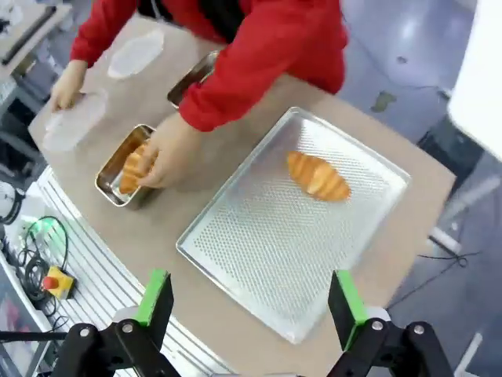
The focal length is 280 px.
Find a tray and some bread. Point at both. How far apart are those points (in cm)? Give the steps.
Tray: pixel (271, 243), depth: about 54.1 cm
Bread: pixel (318, 178), depth: about 52.5 cm
Offset in the image plane: about 15.2 cm
Depth offset = 54.1 - 52.5 = 1.6 cm
Distance = sqrt(offset in the image plane^2 + depth offset^2) = sqrt(15.2^2 + 1.6^2) = 15.3 cm
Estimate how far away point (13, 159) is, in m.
1.613
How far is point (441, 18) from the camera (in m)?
1.843
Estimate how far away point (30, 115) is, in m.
1.678
